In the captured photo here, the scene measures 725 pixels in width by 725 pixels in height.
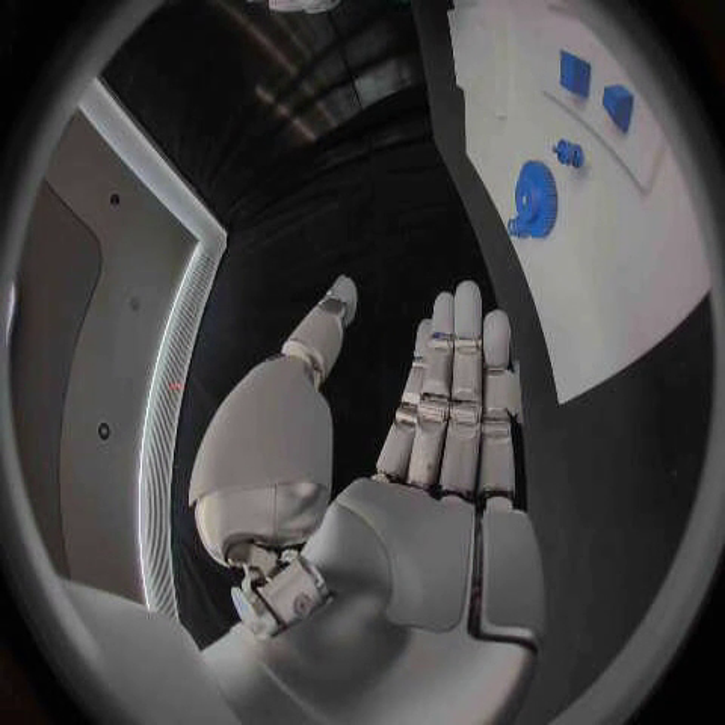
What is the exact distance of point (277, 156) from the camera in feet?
3.714

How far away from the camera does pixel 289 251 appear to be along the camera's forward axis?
107.2 cm

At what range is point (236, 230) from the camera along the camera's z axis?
1504mm

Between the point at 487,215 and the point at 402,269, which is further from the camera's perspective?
the point at 402,269

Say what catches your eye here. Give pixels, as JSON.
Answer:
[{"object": "board", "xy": [635, 271]}]

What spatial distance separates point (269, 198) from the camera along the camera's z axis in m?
1.382

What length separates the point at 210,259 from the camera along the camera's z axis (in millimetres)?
1326

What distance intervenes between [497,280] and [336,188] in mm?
1206

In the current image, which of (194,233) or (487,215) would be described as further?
(194,233)

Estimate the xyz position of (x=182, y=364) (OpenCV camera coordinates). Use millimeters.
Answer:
(-1224, 10, 1041)

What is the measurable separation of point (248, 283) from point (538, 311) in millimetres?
1381

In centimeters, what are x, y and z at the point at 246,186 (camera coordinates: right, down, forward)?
(-97.5, -117.1, 128.0)

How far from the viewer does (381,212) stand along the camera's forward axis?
905 mm

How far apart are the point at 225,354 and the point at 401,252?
1034mm

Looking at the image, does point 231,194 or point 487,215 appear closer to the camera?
point 487,215

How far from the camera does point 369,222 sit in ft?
2.985

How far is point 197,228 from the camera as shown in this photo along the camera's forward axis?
3.938ft

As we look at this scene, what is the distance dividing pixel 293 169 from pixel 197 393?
146.0 cm
